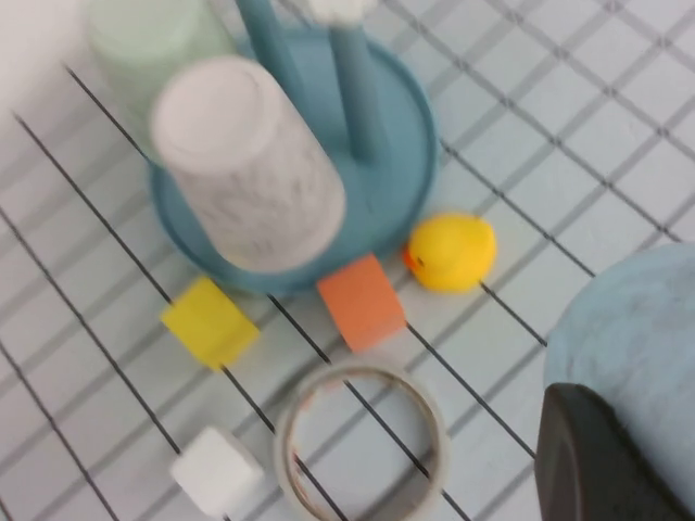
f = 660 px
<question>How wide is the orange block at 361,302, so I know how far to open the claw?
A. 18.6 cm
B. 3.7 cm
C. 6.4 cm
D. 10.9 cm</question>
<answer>B</answer>
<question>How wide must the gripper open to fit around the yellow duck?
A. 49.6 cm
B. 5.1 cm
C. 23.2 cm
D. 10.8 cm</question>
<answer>B</answer>
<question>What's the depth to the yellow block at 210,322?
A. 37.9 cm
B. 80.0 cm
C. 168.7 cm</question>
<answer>A</answer>
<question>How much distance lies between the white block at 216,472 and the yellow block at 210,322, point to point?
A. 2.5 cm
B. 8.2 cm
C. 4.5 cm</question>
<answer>B</answer>
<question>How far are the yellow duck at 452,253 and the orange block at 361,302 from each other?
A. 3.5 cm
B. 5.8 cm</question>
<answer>B</answer>
